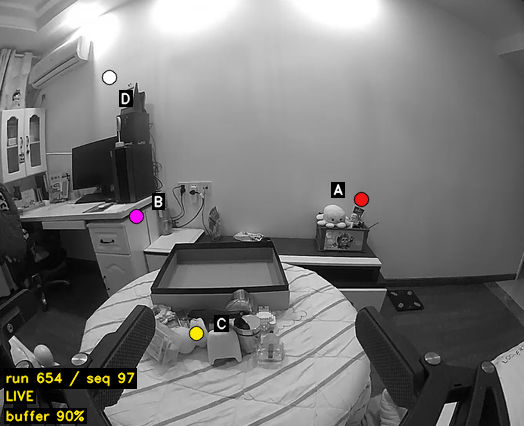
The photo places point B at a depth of 1.31 meters.
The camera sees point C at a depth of 0.34 meters.
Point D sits 1.46 meters from the camera.
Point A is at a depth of 1.59 meters.
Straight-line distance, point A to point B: 1.49 meters.
